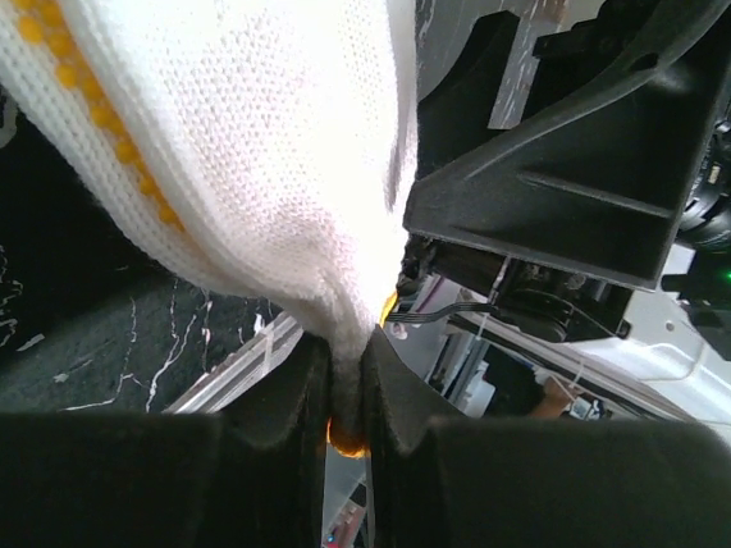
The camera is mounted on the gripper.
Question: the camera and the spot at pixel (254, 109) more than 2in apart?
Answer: yes

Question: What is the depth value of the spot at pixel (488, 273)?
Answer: 15.5in

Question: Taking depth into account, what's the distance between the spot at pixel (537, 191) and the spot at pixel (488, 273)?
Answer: 9.9in

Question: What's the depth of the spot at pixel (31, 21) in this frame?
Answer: 2.6in

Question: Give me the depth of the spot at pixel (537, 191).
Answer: 5.8in

